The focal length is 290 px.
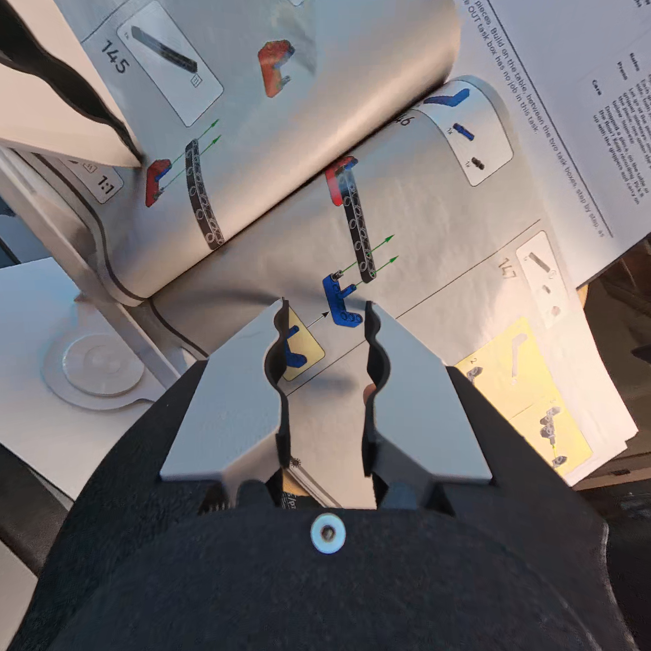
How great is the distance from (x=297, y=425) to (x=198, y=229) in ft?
0.369

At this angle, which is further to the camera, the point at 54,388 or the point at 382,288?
the point at 54,388

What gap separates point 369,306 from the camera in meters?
0.129

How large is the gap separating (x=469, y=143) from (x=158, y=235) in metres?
0.149

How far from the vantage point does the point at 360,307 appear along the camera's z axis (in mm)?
150

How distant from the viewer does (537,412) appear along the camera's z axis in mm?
179

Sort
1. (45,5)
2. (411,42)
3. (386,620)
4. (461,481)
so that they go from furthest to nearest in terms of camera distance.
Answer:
(411,42) → (45,5) → (461,481) → (386,620)

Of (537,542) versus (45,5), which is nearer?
(537,542)

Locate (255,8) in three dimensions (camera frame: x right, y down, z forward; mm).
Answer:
(-31, -138, 129)

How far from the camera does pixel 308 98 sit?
0.128 metres

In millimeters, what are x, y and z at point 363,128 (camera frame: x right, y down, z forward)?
(17, -90, 134)

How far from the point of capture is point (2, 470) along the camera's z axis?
0.662 ft

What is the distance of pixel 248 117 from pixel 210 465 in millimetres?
141

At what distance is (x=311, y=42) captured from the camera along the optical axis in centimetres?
12.7

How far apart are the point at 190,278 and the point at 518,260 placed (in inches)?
6.55

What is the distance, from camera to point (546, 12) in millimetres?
150

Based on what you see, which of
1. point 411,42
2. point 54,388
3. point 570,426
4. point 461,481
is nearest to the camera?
point 461,481

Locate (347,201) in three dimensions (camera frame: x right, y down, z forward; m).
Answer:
(0.010, -0.059, 0.139)

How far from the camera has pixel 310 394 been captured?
16.0 cm

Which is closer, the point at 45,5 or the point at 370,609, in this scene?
the point at 370,609

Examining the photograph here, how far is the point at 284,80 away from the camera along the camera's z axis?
12.9 cm

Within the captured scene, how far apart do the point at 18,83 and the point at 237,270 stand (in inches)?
3.43

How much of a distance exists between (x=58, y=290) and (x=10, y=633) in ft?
0.815
